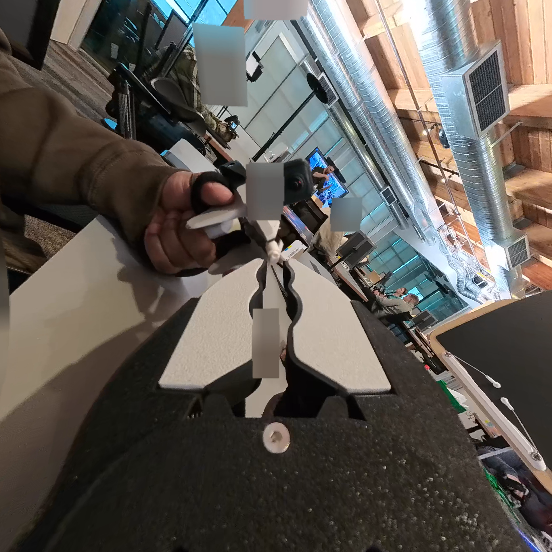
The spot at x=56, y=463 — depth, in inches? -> About 4.2 in
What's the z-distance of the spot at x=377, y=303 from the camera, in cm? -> About 399.2 cm
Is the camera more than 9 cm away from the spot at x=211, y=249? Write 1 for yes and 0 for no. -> 1
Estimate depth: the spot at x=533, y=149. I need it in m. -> About 3.003 m
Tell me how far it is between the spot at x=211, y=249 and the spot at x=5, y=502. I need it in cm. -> About 16.8 cm
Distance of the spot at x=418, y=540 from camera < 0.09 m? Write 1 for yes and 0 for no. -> 1
